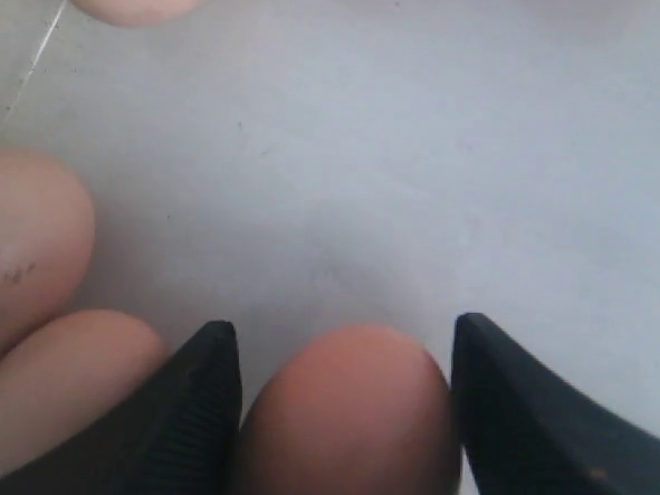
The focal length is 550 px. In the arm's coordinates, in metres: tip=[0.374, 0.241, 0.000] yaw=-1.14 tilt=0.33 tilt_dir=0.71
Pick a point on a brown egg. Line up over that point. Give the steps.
Brown egg: at (353, 419)
Going straight down, the gripper lands at: (344, 359)
Gap right in the image: about 0.003 m
Gap up in the image: about -0.001 m
Image right, in the arm's axes = (cos(yaw), sin(yaw)) = (cos(-1.14), sin(-1.14)) = (0.418, -0.909)
Image up, in the arm's axes = (-sin(yaw), cos(yaw)) = (0.909, 0.418)
Move = gap right * image right + gap up * image up = 0.003 * (0.418, -0.909) + (-0.001) * (0.909, 0.418) = (0.000, -0.003) m
Goal = tip + move = (0.374, 0.241) + (0.000, -0.003) = (0.374, 0.238) m
Length of the move = sqrt(0.000^2 + (-0.003)^2) = 0.003 m
Lined up to begin with (within 0.02 m)? 0.003 < 0.02, so yes
